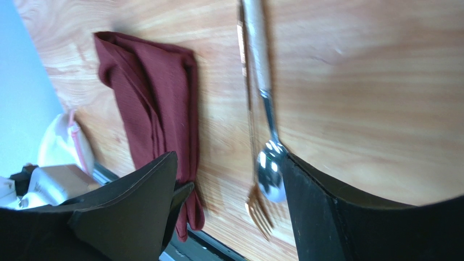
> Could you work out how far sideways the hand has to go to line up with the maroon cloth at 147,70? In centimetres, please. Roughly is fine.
9 centimetres left.
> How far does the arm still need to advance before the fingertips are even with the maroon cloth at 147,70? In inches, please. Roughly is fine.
Roughly 5 inches.
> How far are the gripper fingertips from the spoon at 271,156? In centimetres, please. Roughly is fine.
Roughly 6 centimetres.
